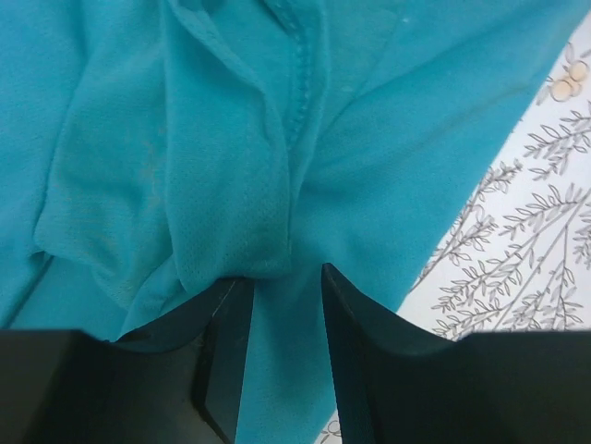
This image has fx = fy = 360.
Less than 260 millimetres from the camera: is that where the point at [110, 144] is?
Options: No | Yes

Yes

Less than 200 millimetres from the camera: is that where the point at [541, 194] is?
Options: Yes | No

Yes

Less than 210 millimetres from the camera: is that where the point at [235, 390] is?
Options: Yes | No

Yes

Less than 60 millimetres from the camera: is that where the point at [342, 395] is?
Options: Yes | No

No

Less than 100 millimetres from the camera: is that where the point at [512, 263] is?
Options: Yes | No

No

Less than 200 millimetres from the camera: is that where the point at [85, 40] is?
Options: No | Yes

Yes

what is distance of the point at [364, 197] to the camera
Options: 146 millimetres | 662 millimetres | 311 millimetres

146 millimetres

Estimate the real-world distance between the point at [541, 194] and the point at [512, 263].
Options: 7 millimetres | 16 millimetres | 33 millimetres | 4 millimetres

33 millimetres

